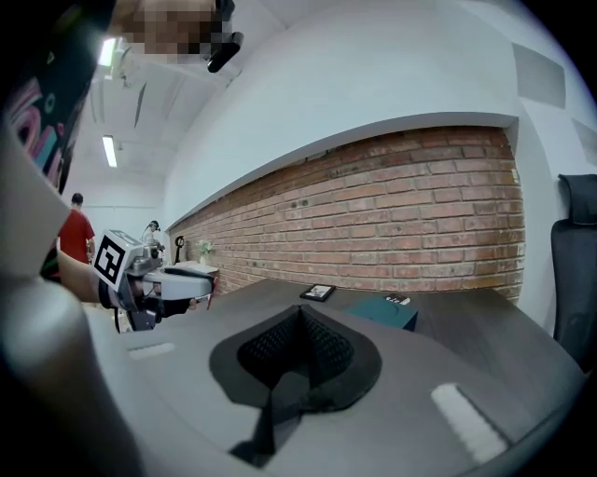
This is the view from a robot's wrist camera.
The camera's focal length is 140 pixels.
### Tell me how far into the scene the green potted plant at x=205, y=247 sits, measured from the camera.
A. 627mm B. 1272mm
B. 1272mm

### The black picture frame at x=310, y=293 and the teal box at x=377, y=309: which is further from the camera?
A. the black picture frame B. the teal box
A. the black picture frame

